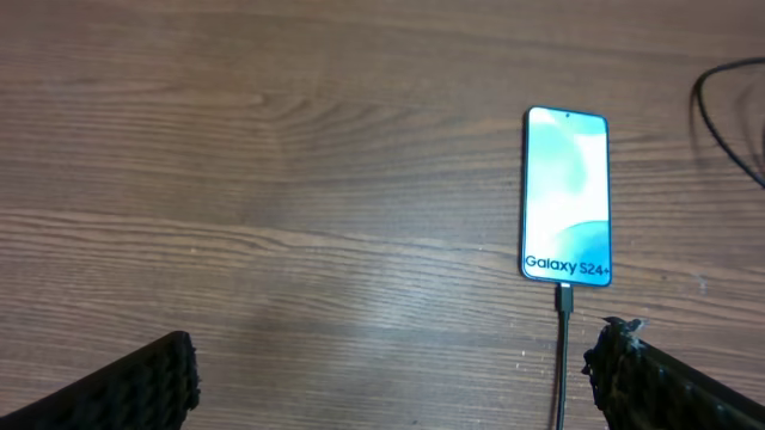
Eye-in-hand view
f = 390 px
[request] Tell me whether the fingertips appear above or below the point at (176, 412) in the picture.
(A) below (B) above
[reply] (B)
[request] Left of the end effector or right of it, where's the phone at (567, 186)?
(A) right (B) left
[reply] (A)
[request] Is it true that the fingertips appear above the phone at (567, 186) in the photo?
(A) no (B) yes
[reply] (A)
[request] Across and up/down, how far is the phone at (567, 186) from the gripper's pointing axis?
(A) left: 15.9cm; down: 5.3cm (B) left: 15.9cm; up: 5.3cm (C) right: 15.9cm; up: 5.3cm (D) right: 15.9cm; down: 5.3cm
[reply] (D)
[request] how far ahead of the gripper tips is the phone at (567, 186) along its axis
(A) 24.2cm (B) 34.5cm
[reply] (A)
